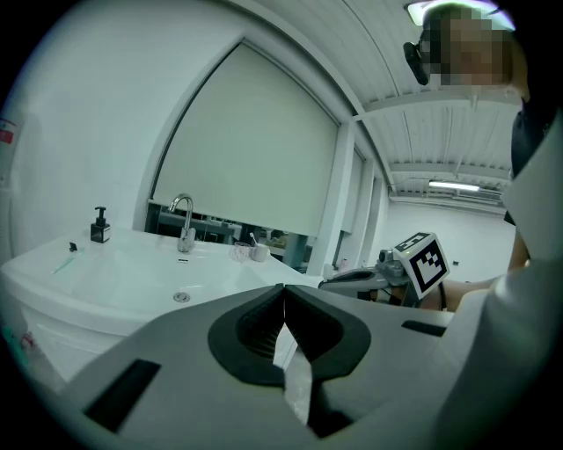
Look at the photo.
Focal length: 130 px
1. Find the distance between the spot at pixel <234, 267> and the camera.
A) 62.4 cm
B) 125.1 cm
A) 62.4 cm
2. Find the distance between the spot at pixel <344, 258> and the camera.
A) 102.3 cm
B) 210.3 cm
B) 210.3 cm
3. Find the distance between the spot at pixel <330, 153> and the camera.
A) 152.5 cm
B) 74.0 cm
A) 152.5 cm
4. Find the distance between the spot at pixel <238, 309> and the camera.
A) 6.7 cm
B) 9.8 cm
A) 6.7 cm
